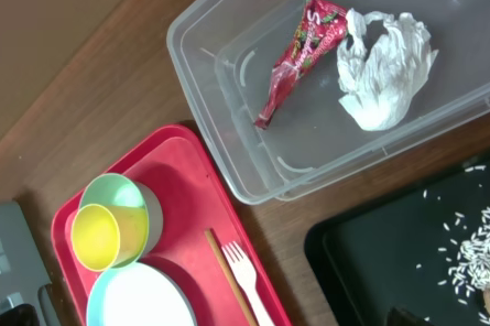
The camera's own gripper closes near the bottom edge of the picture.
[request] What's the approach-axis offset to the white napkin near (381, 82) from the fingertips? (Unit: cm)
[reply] 23.9
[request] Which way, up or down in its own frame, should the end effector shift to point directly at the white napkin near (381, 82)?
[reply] up
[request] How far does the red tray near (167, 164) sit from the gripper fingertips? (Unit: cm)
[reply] 37.0
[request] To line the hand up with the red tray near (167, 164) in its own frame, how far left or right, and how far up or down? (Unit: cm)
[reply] left: 5.6 and down: 8.6
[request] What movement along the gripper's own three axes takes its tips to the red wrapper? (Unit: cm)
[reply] right: 10.4, up: 6.8 and forward: 30.4
